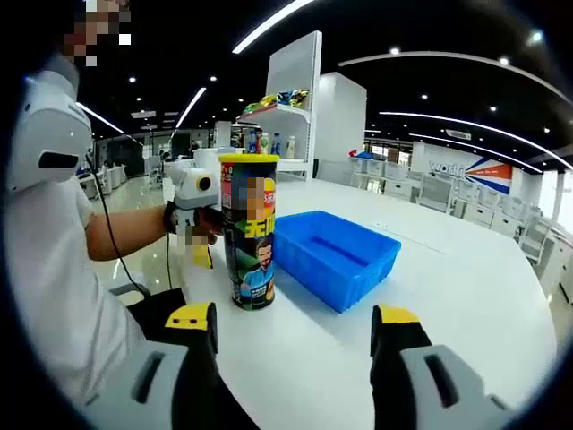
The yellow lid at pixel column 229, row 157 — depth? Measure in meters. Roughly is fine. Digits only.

0.17

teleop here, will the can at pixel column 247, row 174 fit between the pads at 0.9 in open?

no

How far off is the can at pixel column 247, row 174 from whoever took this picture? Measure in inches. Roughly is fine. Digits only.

7

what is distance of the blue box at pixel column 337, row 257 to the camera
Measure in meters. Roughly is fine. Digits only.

0.40

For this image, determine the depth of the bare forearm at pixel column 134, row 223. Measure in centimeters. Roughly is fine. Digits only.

26

